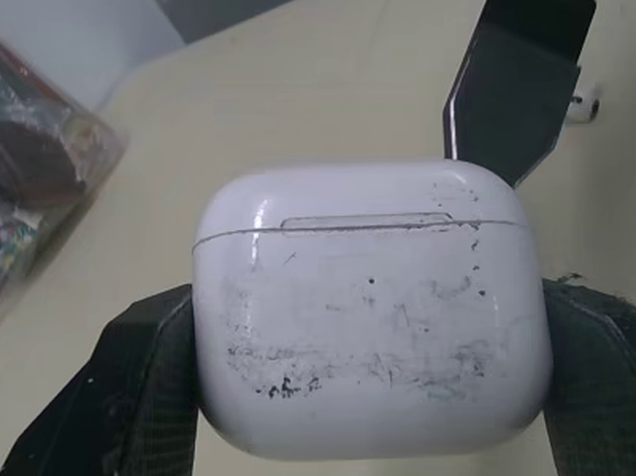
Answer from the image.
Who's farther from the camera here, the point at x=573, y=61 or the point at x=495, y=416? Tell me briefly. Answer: The point at x=573, y=61 sits farther back.
